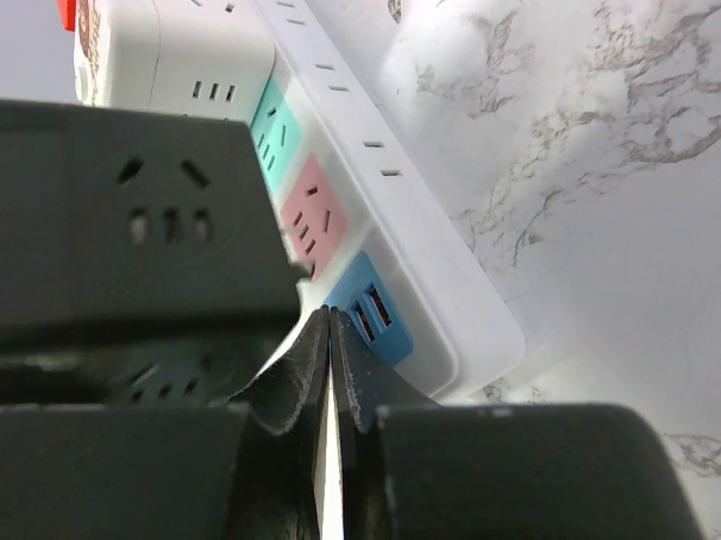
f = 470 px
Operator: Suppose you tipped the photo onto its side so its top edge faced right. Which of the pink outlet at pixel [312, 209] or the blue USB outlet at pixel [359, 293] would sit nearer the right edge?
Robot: The pink outlet
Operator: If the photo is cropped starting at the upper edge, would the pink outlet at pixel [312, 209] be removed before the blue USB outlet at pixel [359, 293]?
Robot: Yes
